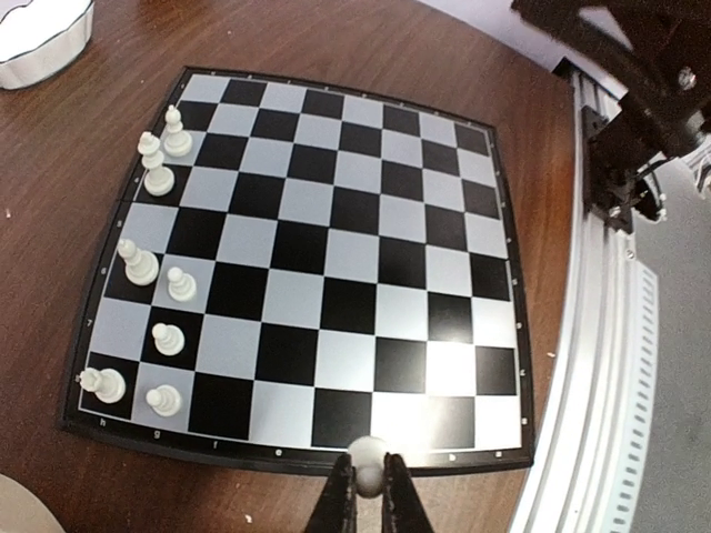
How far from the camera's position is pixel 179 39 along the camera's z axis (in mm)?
289

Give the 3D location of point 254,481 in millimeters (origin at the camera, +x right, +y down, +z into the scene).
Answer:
(-59, 110, 175)

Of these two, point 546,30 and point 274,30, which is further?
point 274,30

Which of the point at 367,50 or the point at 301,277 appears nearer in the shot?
the point at 301,277

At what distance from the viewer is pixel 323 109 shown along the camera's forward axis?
265mm

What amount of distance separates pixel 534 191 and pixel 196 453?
0.329 m

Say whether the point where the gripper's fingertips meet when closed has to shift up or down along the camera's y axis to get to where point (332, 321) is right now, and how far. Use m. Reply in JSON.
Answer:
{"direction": "up", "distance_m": 0.029}

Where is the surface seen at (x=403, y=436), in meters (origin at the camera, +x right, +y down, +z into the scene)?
(0.021, 0.086, 0.188)

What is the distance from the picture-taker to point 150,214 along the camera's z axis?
0.200 meters

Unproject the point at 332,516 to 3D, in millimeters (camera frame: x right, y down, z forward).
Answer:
(-6, 48, 64)

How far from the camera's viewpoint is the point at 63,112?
0.748 ft

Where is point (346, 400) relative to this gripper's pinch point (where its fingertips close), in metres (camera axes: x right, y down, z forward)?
(-0.011, 0.012, 0.096)

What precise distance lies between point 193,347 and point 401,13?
0.448 metres

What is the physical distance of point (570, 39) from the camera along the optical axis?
85 mm

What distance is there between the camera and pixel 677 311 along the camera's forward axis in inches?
12.19

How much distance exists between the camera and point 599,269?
297mm

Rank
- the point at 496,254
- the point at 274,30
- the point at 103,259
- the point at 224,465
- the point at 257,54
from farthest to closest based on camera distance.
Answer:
the point at 274,30, the point at 257,54, the point at 496,254, the point at 103,259, the point at 224,465

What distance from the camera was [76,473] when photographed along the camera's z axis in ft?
0.482

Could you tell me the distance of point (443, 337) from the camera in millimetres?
217

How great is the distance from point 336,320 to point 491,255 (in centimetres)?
11.9

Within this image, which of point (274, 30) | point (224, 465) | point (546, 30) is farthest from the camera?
point (274, 30)

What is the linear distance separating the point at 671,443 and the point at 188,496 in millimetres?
392

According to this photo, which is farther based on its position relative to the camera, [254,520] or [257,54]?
[257,54]

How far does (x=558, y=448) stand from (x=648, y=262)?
0.238m

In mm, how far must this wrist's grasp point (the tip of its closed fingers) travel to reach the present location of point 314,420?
94

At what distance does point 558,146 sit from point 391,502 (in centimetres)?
40.1

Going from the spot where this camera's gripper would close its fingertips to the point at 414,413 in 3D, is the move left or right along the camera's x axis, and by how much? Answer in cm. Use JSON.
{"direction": "right", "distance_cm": 2.6}
